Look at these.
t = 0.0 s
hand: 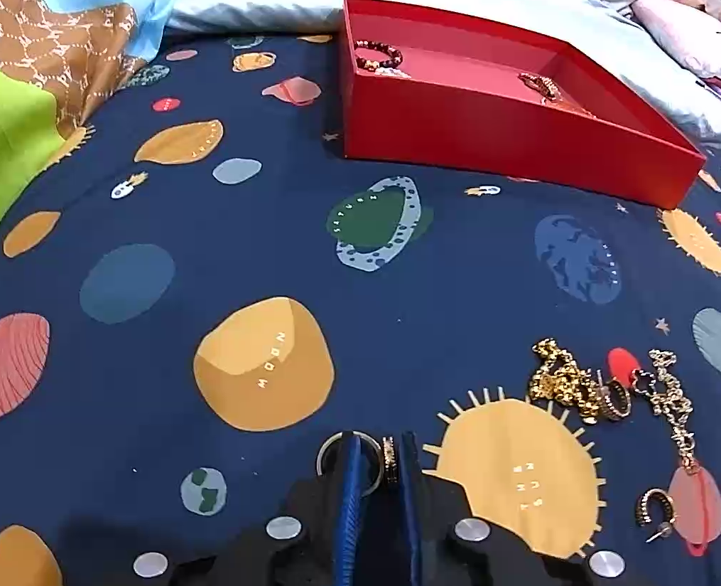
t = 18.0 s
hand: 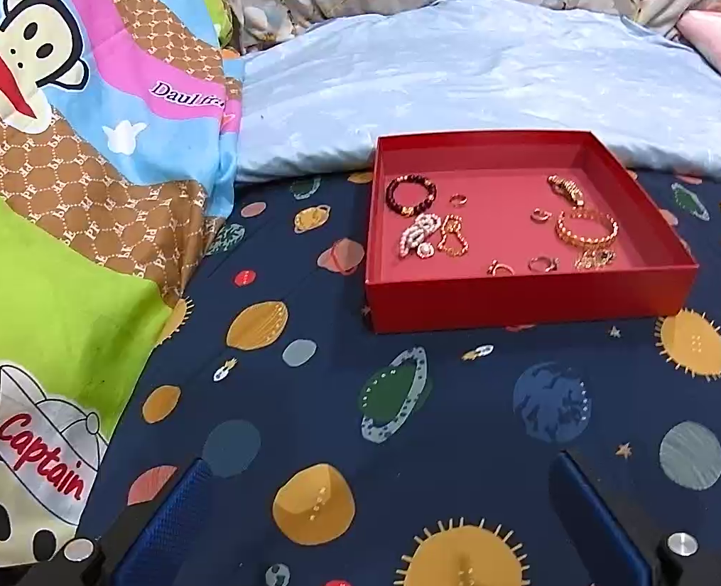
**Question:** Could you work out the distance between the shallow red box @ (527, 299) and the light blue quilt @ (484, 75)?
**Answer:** I get 49.4 centimeters.

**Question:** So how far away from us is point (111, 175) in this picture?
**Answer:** The depth is 40.2 centimeters.

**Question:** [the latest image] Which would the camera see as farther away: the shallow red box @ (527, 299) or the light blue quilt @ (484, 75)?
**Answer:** The more distant is the light blue quilt.

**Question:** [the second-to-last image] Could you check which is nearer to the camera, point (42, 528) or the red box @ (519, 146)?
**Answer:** Point (42, 528), it seems.

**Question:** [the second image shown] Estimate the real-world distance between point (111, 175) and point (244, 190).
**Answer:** About 16.9 centimeters, straight-line.

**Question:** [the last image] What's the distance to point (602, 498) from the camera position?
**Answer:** The camera is 7.8 centimeters from point (602, 498).

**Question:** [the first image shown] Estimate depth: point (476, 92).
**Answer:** I'd estimate 19.4 centimeters.

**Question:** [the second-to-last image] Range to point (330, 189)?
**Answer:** 20.5 centimeters or so.

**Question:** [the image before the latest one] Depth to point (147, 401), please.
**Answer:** Its depth is about 12.4 centimeters.

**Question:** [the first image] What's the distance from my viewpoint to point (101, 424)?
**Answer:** That's 11.6 centimeters.

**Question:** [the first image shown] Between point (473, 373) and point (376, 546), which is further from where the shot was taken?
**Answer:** Point (473, 373), I'd say.

